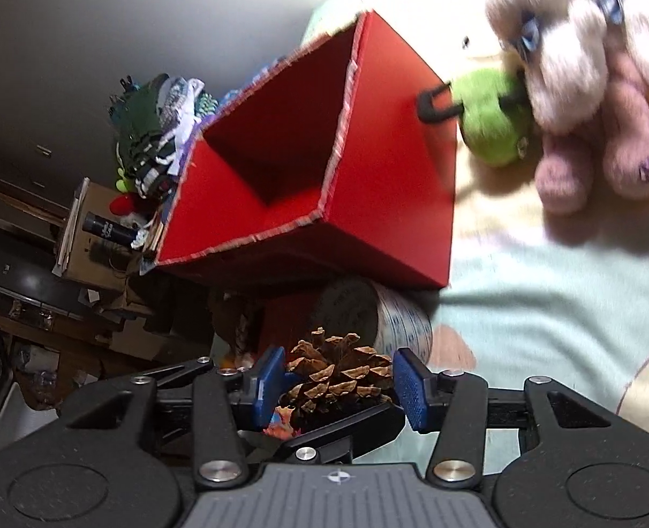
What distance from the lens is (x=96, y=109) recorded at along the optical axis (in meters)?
1.163

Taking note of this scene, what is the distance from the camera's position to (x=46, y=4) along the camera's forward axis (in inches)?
27.43

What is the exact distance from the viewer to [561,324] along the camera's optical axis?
0.704 ft

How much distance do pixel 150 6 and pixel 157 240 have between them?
0.578 m

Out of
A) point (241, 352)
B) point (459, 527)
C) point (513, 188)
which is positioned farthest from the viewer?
point (241, 352)

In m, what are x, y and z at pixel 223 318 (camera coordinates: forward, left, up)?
(0.423, 0.110, -0.059)

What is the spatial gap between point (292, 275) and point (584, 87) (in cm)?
25.0

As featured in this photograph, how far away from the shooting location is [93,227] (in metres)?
1.033

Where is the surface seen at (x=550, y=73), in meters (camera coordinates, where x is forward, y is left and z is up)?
(0.173, -0.121, 0.103)

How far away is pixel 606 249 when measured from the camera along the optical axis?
20.4cm

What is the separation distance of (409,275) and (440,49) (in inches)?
10.91

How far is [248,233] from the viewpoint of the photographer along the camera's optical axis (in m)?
0.511

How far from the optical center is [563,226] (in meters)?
0.233

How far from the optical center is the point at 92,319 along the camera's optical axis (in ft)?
11.597

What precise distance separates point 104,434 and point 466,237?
280 mm

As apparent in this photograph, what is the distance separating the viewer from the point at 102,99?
1.110 m

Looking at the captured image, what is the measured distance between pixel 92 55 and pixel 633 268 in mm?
1275

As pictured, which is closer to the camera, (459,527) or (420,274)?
(459,527)

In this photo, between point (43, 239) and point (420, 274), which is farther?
point (43, 239)

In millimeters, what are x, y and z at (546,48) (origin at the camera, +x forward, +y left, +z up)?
(172, -121, 119)

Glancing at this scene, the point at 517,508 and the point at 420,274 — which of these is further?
the point at 420,274

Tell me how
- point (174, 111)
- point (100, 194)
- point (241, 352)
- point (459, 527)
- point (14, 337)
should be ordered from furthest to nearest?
point (14, 337) > point (100, 194) > point (174, 111) > point (241, 352) > point (459, 527)

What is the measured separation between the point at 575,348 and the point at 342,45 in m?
0.295
